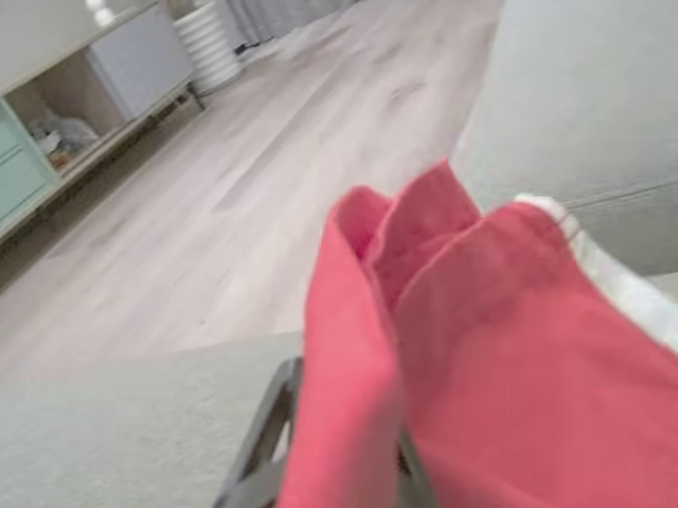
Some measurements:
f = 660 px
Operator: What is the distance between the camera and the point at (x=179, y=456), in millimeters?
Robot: Roughly 312 millimeters
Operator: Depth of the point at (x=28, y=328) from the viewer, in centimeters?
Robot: Roughly 166.8 centimeters
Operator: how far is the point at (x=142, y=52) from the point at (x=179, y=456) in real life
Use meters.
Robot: Roughly 2.625 meters
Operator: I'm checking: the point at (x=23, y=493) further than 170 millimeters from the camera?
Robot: Yes
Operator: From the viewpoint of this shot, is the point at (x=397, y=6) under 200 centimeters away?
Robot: No
